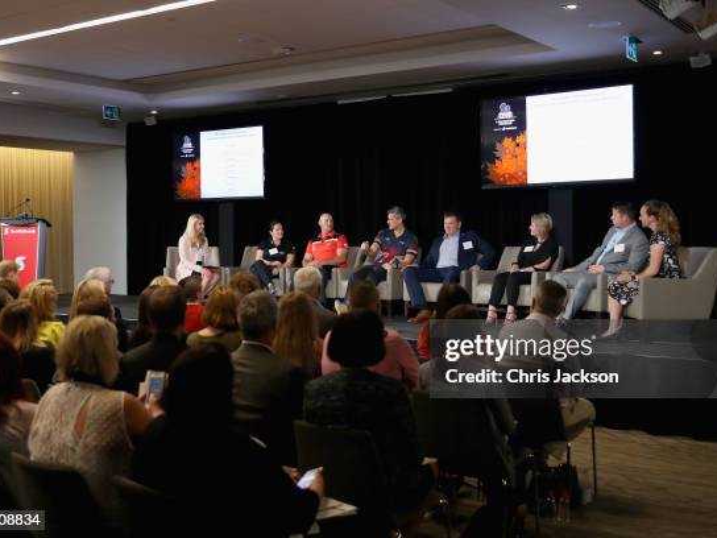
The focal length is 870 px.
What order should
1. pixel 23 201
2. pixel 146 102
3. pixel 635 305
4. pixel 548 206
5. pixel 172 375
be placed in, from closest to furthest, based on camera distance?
pixel 172 375 < pixel 635 305 < pixel 548 206 < pixel 146 102 < pixel 23 201

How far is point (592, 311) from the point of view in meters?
7.63

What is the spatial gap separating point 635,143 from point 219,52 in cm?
425

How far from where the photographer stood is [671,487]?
4.46 meters

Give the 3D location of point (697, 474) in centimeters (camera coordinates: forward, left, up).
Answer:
(470, -182, -110)

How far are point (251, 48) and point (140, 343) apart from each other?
5418 mm

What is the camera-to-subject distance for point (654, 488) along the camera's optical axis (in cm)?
444

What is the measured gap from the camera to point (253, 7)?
7.31 meters

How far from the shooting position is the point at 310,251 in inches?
393

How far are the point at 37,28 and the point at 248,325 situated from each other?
6.00 m

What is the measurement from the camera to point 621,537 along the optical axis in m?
3.72

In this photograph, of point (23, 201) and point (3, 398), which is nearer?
point (3, 398)

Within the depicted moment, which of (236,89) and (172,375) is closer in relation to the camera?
(172,375)

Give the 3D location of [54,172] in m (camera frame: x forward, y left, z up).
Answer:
(14.84, 5.15, 1.64)

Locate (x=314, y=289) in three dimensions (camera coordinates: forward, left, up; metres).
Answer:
(4.87, 0.25, -0.11)

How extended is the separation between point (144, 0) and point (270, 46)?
188 cm

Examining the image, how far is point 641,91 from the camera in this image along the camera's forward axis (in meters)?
8.68

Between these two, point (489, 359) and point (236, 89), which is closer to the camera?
point (489, 359)

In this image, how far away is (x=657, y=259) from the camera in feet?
22.7

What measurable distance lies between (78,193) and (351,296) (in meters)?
10.7

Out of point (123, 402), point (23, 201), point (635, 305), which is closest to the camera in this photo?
point (123, 402)

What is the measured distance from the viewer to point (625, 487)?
4.46m

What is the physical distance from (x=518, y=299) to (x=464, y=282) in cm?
69
